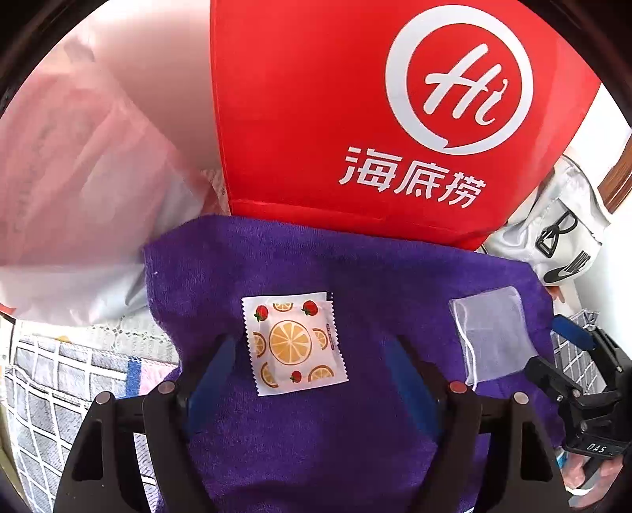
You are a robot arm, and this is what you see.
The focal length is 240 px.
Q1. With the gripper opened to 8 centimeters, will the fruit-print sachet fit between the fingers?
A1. yes

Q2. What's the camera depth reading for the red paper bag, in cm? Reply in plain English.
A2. Along the camera's viewing axis, the red paper bag is 8.9 centimeters out.

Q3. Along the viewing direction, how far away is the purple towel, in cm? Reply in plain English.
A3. The purple towel appears at a camera distance of 12.6 centimeters.

